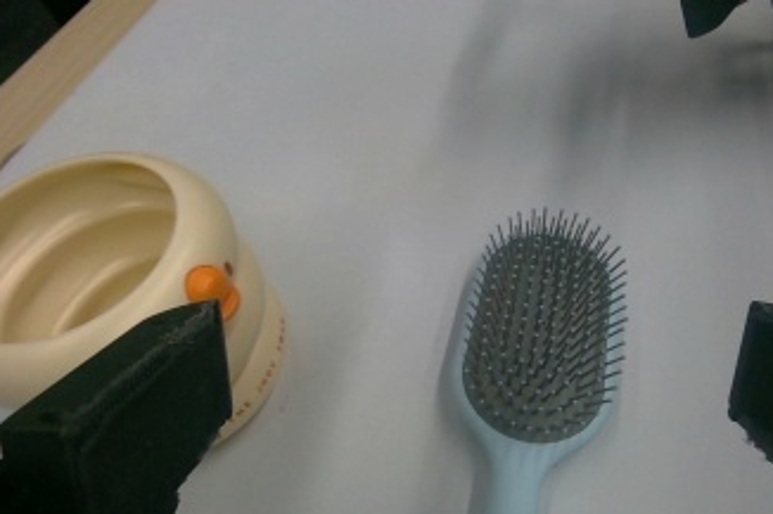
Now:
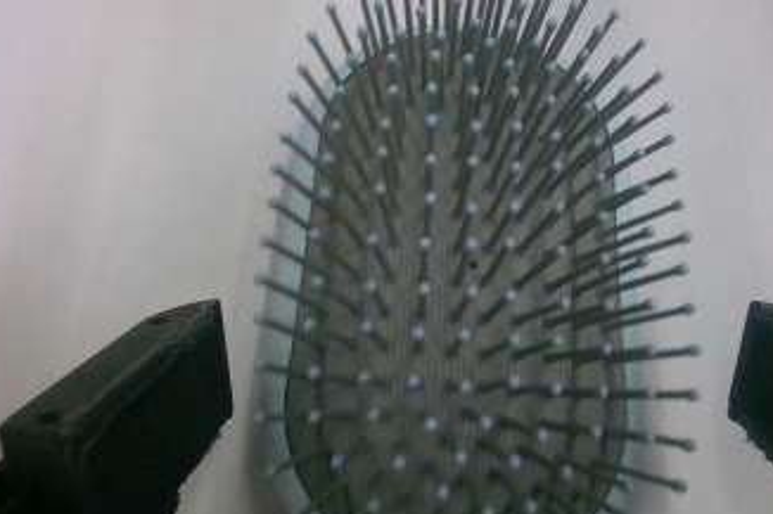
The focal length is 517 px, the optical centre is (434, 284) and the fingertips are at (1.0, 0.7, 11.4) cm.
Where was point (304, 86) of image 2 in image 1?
[485, 256]
